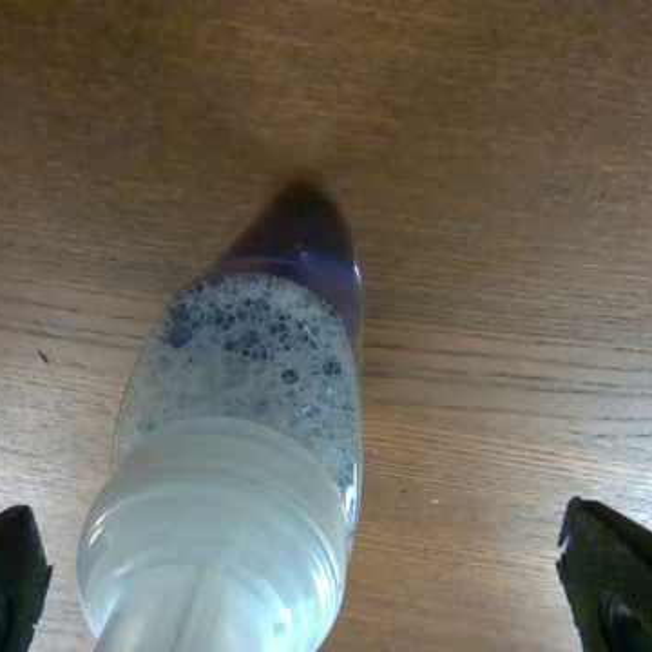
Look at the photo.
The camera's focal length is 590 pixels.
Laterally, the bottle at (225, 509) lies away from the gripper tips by 1 cm left.
